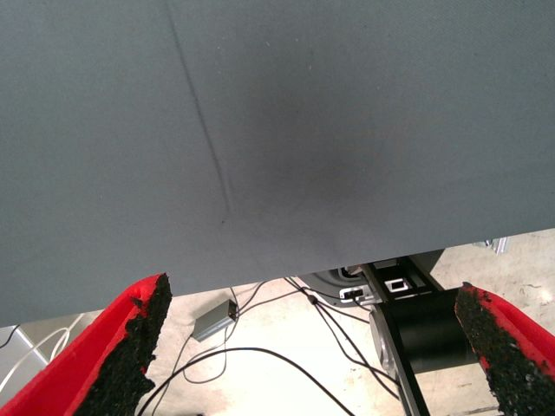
Prompt: Depth ordering question: pixel 229,76 in front of pixel 52,198 relative to the camera?
Response: yep

Prompt: Depth estimate for pixel 161,195, please. (in millimetres)
Response: 249 mm

Prompt: Does pixel 69,99 sit beyond the 100 mm mark from the camera?
Response: yep

